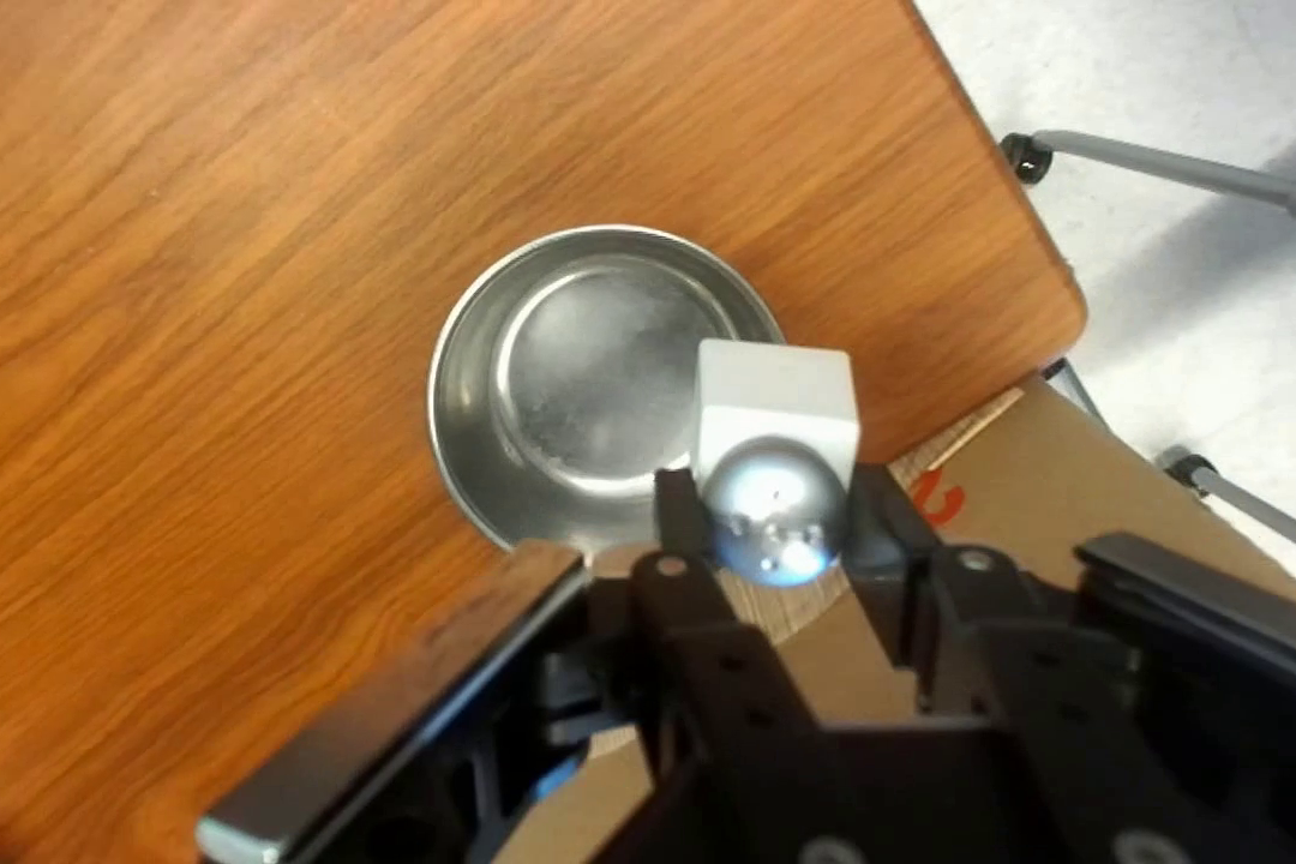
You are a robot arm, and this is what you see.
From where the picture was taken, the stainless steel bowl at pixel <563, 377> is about 12.4 inches away.
